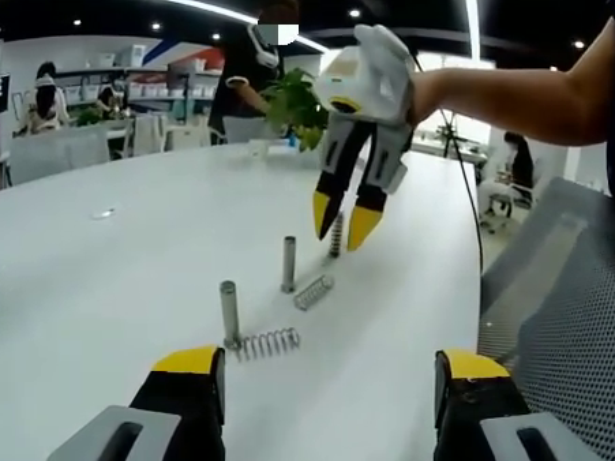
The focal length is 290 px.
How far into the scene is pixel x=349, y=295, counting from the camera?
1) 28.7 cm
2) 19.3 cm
1)
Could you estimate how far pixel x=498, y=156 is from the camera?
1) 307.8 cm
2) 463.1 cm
1)
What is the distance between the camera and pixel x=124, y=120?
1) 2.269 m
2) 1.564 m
1)
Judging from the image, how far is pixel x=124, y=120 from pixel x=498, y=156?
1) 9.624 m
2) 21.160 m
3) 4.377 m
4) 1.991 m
3)
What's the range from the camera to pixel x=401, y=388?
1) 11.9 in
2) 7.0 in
2)
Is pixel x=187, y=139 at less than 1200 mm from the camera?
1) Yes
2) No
2)
